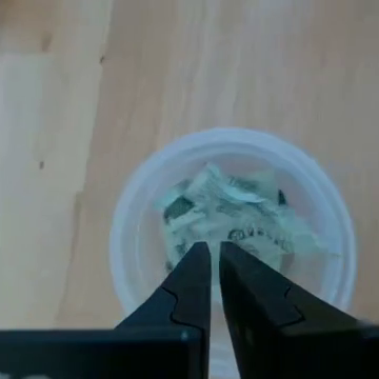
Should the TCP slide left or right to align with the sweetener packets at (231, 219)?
right
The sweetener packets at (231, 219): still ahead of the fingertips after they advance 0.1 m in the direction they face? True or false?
false
